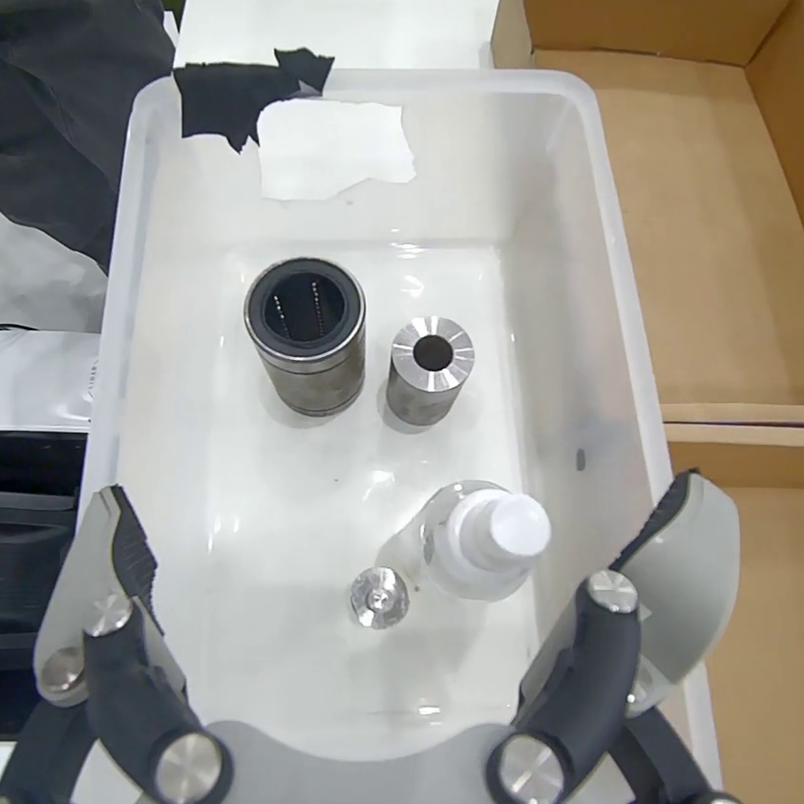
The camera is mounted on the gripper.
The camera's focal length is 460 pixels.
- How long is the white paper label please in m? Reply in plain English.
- 0.072 m.
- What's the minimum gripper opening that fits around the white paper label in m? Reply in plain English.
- I'd put it at 0.044 m.
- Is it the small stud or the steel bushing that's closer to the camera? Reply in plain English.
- Should be the small stud.
